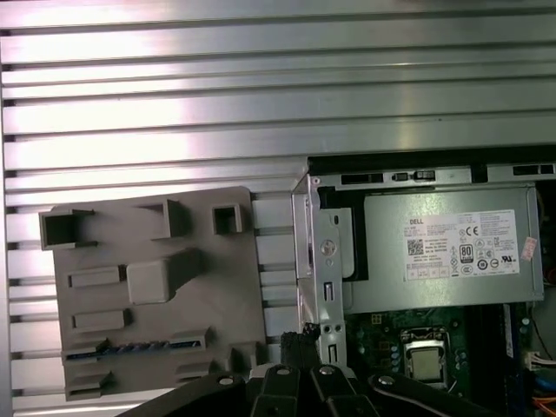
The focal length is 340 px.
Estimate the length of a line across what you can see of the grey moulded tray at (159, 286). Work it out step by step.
Physical size ≈ 21.7 cm
Edges: (58, 303), (259, 281)
Size in the image = √((259 - 58)² + (303 - 281)²) = 202 px
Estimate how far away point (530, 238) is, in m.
0.227
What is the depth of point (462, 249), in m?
0.226
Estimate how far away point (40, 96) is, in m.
0.381
